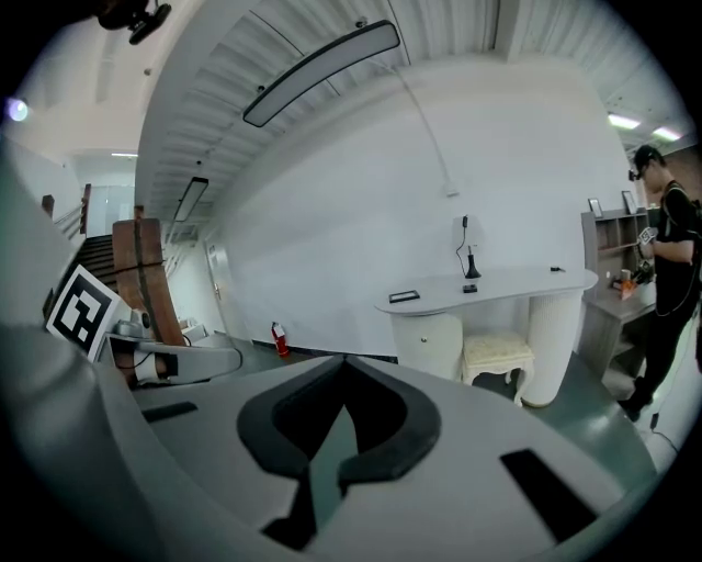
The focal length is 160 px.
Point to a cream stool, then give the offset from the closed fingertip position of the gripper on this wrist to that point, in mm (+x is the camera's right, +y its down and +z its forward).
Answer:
(493, 357), offset (725, 351, 515)

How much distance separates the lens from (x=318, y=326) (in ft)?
5.73

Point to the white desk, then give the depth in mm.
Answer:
(495, 291), 601 mm

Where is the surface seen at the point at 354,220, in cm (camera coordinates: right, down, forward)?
(4.9, -47.0, 133.9)

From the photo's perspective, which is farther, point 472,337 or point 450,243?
point 450,243

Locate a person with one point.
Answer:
(668, 274)

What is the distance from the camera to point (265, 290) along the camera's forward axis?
6.739ft

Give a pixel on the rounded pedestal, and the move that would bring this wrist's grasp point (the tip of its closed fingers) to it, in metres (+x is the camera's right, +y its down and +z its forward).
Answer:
[429,343], offset (0.397, 0.270, 0.617)

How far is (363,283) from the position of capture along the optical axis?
4.643 ft

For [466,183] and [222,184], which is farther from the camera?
[222,184]

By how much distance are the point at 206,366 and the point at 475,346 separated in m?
1.08

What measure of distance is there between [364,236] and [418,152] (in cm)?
78.1

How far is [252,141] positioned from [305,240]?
4.798 feet

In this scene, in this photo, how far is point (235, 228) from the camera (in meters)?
2.19

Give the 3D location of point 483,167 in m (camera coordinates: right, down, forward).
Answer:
(0.928, -0.754, 0.833)

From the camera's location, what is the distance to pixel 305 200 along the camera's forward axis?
4.996 feet

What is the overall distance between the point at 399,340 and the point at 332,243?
0.99m

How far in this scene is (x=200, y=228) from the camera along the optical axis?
2937 mm

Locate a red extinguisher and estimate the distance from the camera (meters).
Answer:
[279,338], 1.928 meters

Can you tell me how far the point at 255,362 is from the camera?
1934 millimetres

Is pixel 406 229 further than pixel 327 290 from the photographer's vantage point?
No

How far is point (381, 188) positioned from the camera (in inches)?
46.88
